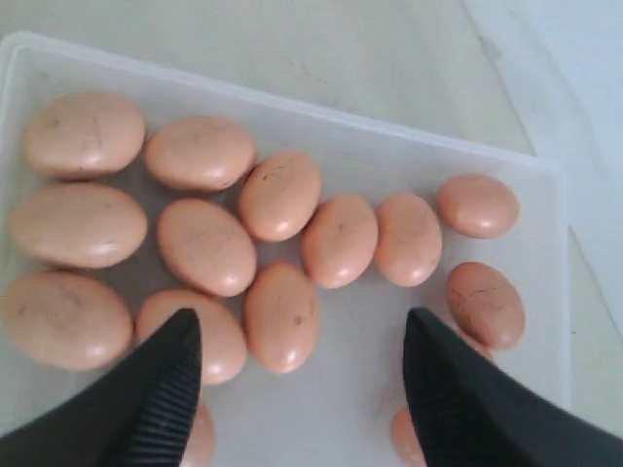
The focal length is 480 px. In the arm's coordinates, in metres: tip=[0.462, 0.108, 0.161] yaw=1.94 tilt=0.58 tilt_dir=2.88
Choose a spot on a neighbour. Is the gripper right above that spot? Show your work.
Neighbour: at (219, 332)
Where the gripper would land: (217, 302)
Offset right in the picture ≈ 0.001 m
Offset up in the picture ≈ -0.013 m
Picture right, in the arm's axes = (cos(yaw), sin(yaw)) = (cos(1.94), sin(1.94)) = (-0.361, 0.933)
Picture up, in the arm's axes = (-sin(yaw), cos(yaw)) = (-0.933, -0.361)
Move = offset right * picture right + offset up * picture up = 0.001 * (-0.361, 0.933) + (-0.013) * (-0.933, -0.361) = (0.012, 0.006) m
Goal = tip + move = (0.462, 0.108) + (0.012, 0.006) = (0.474, 0.114) m
Distance to move = sqrt(0.012^2 + 0.006^2) = 0.013 m
Lined up (within 0.02 m)? 0.013 < 0.02, so yes
